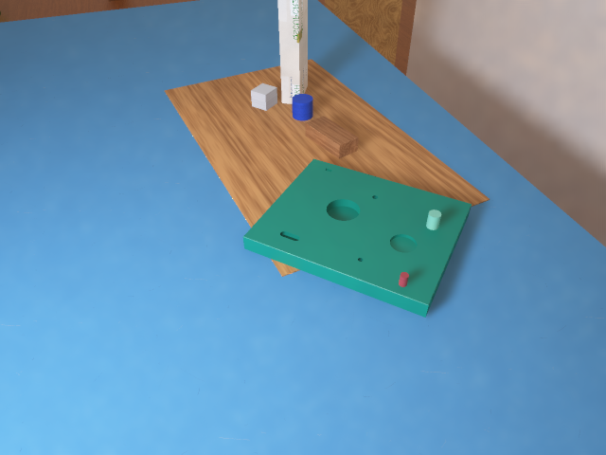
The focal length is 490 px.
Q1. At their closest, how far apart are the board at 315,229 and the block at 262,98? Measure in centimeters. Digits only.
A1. 16.4

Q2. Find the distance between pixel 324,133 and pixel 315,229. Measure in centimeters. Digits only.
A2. 18.2

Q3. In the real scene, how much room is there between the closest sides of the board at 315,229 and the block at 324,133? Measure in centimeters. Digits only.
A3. 3.6

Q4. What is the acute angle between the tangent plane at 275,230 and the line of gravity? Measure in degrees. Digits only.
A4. 89

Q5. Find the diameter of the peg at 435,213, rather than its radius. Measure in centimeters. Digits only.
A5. 1.2

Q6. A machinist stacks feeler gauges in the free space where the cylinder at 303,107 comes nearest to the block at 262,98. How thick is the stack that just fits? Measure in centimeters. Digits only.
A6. 3.8

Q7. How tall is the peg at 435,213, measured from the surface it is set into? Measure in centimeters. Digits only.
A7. 1.6

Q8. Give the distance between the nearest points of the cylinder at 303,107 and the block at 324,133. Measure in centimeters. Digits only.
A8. 3.2

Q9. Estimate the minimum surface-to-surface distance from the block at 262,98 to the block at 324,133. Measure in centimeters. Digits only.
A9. 9.1

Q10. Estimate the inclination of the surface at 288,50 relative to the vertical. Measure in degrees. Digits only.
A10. 0

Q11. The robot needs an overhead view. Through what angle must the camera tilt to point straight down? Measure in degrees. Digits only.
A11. 48

